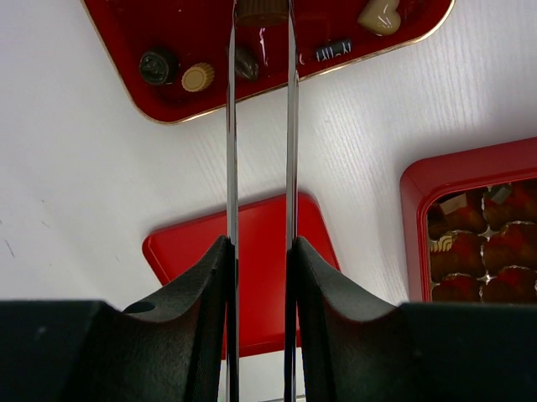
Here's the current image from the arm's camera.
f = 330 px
**With the gripper at the image centre, which of its sides is more likely to bump the shallow red tray near (x=172, y=249), right or left?
[A] left [B] right**
[A] left

**If the camera panned right, would the shallow red tray near (x=172, y=249)'s distance from the centre of the view grow?
[A] no [B] yes**
[B] yes

**If a vertical line through the gripper splits the frame and I delete the piece lacking the cream heart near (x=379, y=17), is it the left or right piece that gets deleted?
[A] left [B] right**
[A] left

